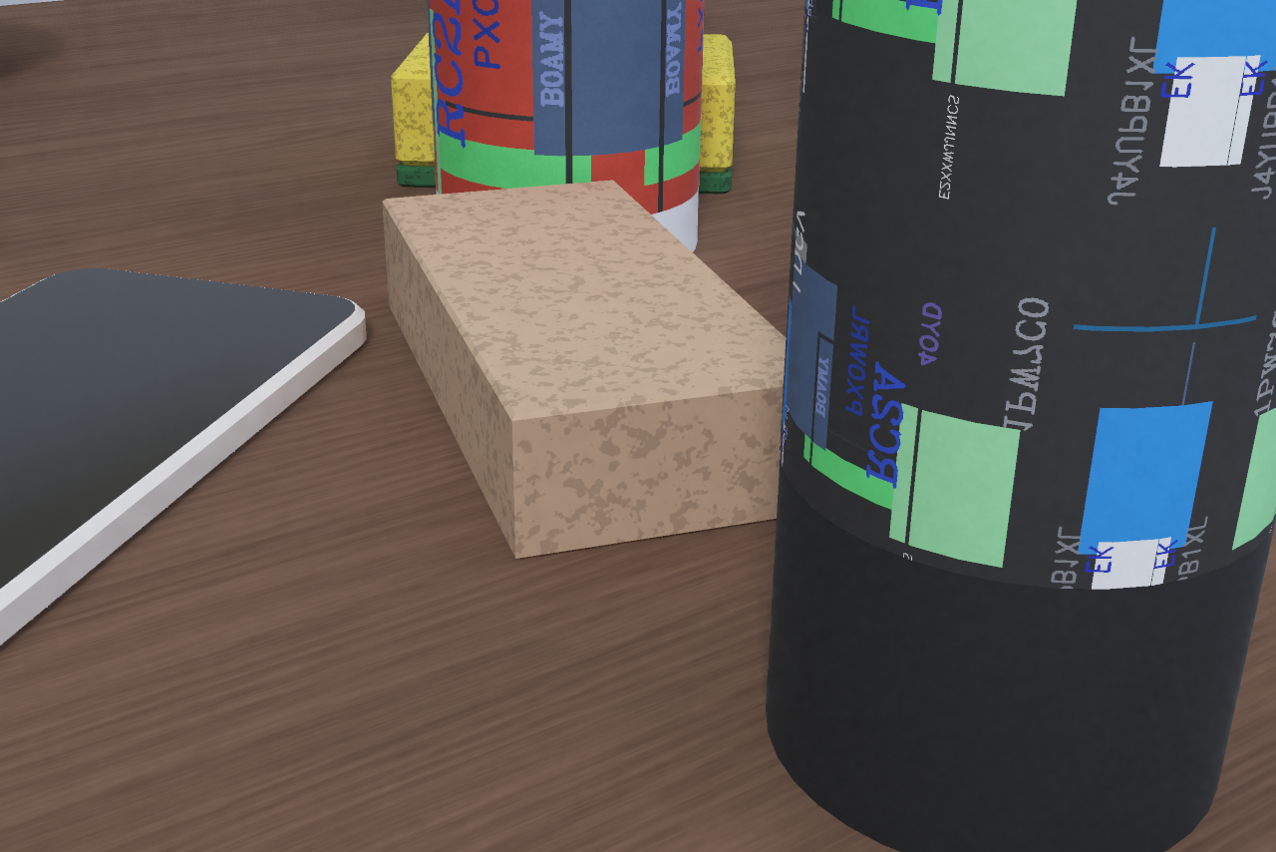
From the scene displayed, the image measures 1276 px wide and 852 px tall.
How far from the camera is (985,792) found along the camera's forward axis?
17.6 centimetres

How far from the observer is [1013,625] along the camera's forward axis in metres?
0.17

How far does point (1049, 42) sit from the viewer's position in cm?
14.0

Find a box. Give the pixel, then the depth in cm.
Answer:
[587,364], 25.2 cm

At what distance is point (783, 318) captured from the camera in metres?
0.34

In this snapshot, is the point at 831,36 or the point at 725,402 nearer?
the point at 831,36

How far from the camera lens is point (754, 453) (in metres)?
0.25

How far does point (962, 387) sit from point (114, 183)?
338 millimetres

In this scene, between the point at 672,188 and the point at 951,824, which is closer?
the point at 951,824

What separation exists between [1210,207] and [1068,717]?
5.9 cm

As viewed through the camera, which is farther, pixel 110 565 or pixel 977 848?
pixel 110 565

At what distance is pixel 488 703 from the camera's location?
210 mm

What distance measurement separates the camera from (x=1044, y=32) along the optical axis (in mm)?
140

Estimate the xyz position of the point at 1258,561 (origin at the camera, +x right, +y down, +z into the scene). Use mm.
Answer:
(71, 15, 174)

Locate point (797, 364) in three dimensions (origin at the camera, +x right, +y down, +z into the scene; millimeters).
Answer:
(19, -7, 177)

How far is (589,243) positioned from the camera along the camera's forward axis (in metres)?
0.31

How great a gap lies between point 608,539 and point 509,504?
18mm

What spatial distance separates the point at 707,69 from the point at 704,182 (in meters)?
0.03
